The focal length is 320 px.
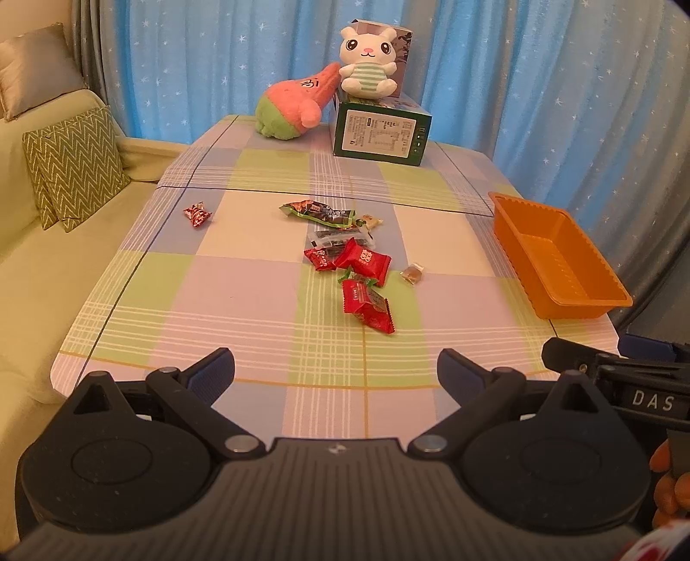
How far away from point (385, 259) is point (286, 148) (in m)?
0.39

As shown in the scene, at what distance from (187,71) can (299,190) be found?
0.90 metres

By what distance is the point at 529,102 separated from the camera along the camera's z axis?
0.77m

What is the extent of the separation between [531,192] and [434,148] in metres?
0.43

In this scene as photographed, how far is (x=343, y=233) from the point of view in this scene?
17.31 inches

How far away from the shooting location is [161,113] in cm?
109.5

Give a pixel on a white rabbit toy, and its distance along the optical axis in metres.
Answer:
[368,61], 0.565 metres

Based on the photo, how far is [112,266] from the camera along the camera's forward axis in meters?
0.36

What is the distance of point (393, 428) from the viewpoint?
0.27 meters

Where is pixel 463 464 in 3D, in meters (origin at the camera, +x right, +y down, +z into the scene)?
(0.025, 0.037, 0.052)

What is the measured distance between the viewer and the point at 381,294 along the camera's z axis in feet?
1.18

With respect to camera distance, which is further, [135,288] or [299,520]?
[135,288]

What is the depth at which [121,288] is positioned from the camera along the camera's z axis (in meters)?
0.34

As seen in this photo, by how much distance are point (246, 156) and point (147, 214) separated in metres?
0.25

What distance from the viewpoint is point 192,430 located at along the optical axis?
63 mm

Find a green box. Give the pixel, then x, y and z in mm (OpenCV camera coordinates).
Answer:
(380, 136), at (94, -290, 641)

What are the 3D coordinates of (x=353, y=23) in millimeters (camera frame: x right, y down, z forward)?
(40, -579, 583)

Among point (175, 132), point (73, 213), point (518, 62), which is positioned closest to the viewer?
point (518, 62)

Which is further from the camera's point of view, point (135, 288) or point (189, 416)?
point (135, 288)

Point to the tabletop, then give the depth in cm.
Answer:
(242, 298), 36.1 cm

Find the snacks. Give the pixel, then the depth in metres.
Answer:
[349, 248], 0.406 metres
